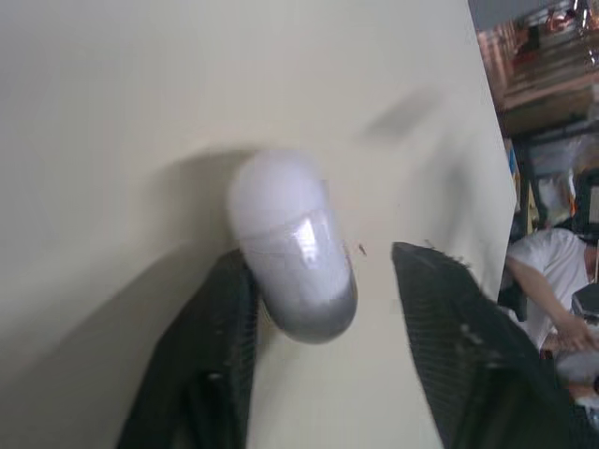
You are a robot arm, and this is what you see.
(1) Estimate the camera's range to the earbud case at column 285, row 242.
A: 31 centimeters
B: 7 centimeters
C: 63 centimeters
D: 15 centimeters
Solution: B
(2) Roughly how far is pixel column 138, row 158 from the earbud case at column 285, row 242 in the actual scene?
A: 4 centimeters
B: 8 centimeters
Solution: A
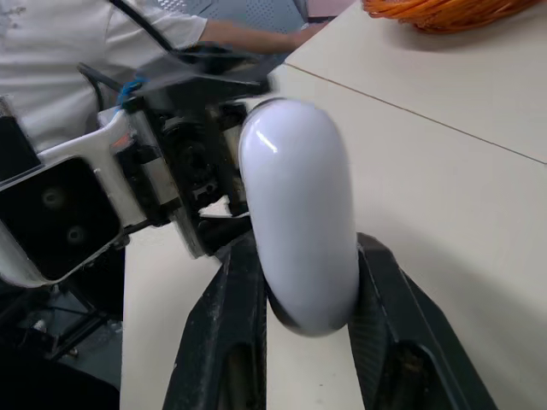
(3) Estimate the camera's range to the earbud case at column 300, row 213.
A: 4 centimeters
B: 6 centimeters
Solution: B
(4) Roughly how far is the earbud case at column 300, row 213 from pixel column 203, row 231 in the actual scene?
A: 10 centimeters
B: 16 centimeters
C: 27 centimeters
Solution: A
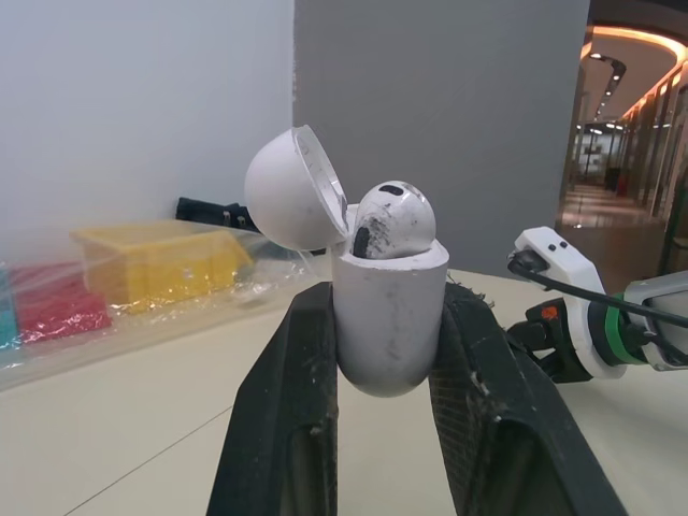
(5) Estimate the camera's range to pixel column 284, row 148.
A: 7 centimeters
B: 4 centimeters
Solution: A
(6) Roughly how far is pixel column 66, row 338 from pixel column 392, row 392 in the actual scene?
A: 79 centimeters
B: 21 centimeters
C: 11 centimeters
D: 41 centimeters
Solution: D
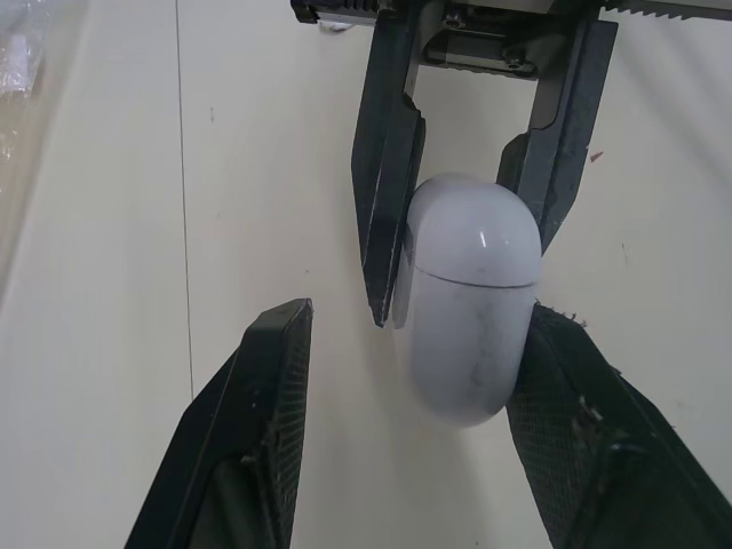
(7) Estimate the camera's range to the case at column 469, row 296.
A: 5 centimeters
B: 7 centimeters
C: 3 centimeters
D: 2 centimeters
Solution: B
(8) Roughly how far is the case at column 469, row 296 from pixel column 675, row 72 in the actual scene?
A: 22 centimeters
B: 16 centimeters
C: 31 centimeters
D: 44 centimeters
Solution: A
